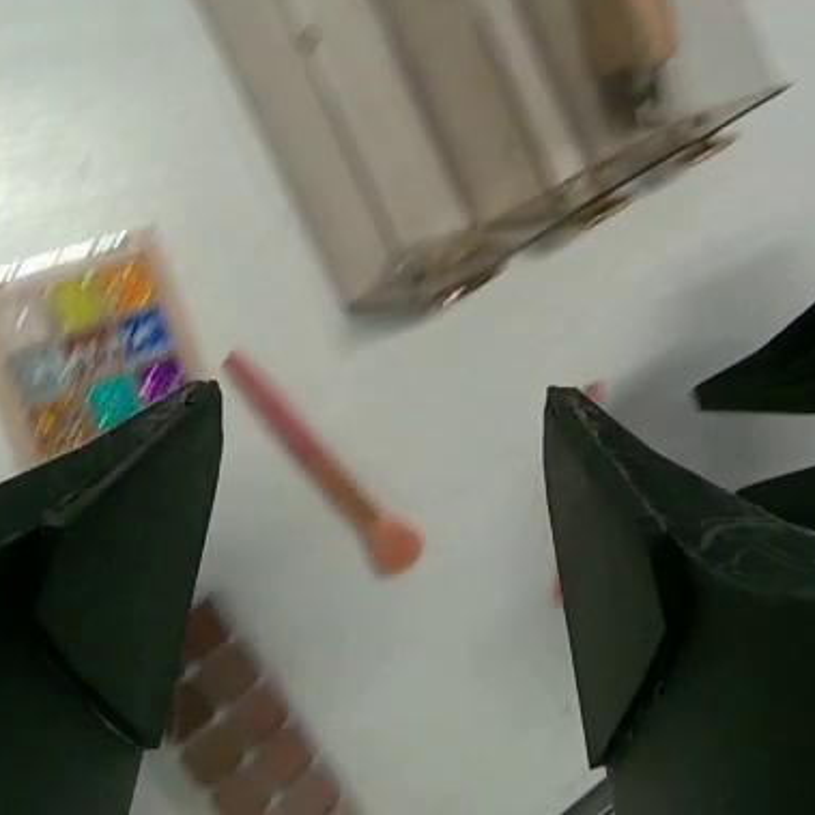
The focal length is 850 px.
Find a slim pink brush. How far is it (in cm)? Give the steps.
Location: (394, 545)
Opposite edges: (230, 378), (412, 567)
Size in pixels = sqrt((412 - 230)^2 + (567 - 378)^2) = 262 px
Actual size: about 11.2 cm
Depth = focal length * actual size / size in pixels = 850 * 11.2 / 262 = 36.3 cm
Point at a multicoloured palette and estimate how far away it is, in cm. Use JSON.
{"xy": [84, 342], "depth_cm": 30.1}
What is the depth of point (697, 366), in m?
0.46
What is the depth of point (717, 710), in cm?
6.4
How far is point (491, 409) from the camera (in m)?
0.39
